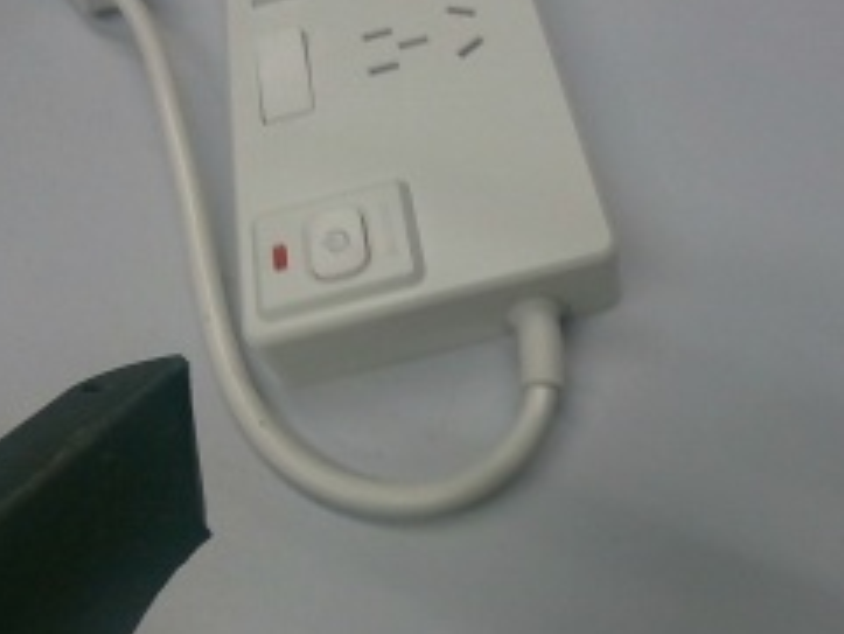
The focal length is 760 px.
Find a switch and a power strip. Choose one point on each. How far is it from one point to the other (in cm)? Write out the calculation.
Switch: pixel (334, 229), depth ~ 17.4 cm
Power strip: pixel (422, 215), depth ~ 17.5 cm
Difference in the image plane ~ 2.0 cm
Depth difference = 17.5 - 17.4 = 0.1 cm
Total distance = sqrt(difference in the image plane**2 + depth difference**2) = sqrt(2.0**2 + 0.1**2) = 2.0 cm
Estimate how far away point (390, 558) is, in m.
0.166
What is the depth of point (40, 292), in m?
0.213
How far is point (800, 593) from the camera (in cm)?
15.2
